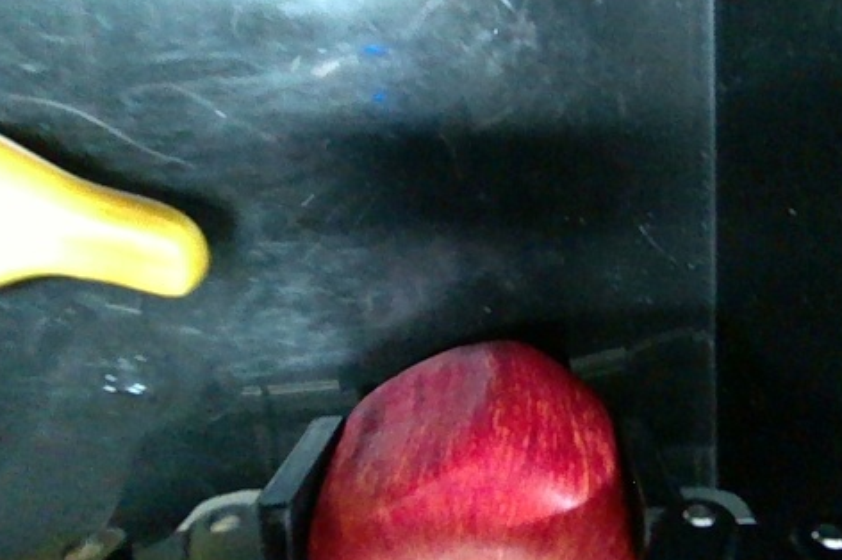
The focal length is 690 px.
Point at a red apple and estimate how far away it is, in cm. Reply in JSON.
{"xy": [475, 484], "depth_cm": 12.1}
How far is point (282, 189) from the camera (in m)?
0.160
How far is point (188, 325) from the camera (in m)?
0.164
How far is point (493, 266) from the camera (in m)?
0.174
